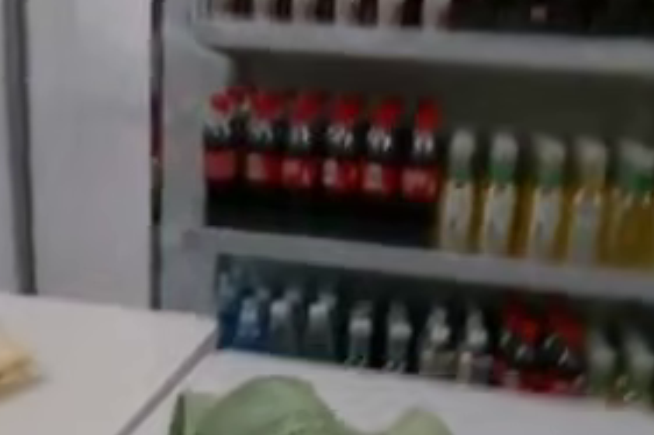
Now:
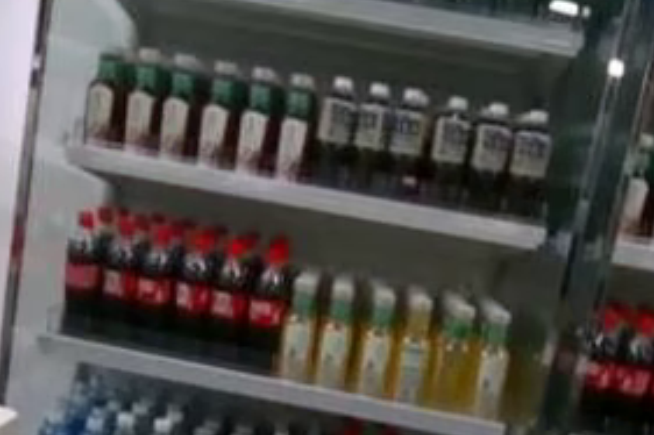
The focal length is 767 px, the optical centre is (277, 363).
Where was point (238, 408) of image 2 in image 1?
[394, 286]
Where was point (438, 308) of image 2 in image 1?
[614, 158]
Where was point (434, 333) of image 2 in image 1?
[609, 187]
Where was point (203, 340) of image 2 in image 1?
[354, 219]
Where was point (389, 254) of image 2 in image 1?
[553, 103]
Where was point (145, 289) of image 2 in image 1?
[290, 171]
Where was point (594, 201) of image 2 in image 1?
out of view
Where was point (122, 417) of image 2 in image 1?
[275, 306]
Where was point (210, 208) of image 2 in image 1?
[350, 74]
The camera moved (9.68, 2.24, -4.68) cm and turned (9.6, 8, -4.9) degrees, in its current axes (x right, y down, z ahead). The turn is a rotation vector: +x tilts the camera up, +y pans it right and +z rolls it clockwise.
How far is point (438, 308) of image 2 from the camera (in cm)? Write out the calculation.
In image 1: (614, 158)
Lens distortion: small
Corrected for the turn = (614, 158) rotated by (-9.6, -8, 4.9) degrees = (495, 320)
Parallax in x = 495 - 438 = 57 px
Pixels from centre = 495 - 277 = 218 px
Depth = (focal length × move right - pixels from centre × move ahead) / parallax = (767 × 9.68 - 218 × (-4.68)) / 57 = (7424.56 - (-1020.24)) / 57 = 8444.8 / 57 = 148.2 cm
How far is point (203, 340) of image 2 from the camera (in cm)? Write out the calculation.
In image 1: (354, 219)
Lens distortion: small
Corrected for the turn = (354, 219) rotated by (-9.6, -8, 4.9) degrees = (252, 352)
Parallax in x = 252 - 203 = 49 px
Pixels from centre = 252 - 277 = -25 px
Depth = (focal length × move right - pixels from centre × move ahead) / parallax = (767 × 9.68 - (-25) × (-4.68)) / 49 = (7424.56 - 117) / 49 = 7307.56 / 49 = 149.1 cm
